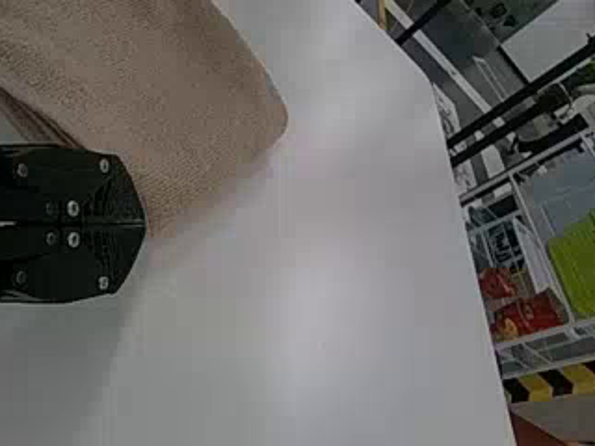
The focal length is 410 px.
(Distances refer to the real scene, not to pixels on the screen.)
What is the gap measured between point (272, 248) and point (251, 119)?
0.113m

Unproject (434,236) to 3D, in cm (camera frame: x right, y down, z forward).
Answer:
(16.3, 1.7, 49.2)

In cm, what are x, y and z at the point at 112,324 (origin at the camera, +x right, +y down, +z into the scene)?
(-9.5, 5.2, 20.3)

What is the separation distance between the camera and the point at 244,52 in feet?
1.149

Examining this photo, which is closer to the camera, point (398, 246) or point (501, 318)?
point (398, 246)

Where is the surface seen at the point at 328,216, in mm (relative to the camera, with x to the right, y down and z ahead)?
(28, -6, 374)

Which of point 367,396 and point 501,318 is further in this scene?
point 501,318

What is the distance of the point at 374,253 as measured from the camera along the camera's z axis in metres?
0.394

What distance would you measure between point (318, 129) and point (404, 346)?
23.9cm

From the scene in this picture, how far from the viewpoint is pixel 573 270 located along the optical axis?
1374 mm

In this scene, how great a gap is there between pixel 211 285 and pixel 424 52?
5296 mm

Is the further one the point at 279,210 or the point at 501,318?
the point at 501,318

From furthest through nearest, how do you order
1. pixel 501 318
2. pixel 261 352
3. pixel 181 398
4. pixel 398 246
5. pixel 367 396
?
1. pixel 501 318
2. pixel 398 246
3. pixel 367 396
4. pixel 261 352
5. pixel 181 398

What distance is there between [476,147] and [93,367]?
2445 millimetres

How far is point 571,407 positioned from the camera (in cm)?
202.9

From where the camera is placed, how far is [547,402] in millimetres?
2025

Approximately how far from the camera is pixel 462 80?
5408 millimetres

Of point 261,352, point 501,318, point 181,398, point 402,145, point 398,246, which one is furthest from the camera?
point 501,318

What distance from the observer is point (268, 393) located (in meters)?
0.244

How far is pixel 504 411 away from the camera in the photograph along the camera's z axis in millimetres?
399

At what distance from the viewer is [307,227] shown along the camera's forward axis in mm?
347

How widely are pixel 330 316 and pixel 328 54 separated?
395mm

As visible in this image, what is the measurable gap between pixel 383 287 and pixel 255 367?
0.169 meters
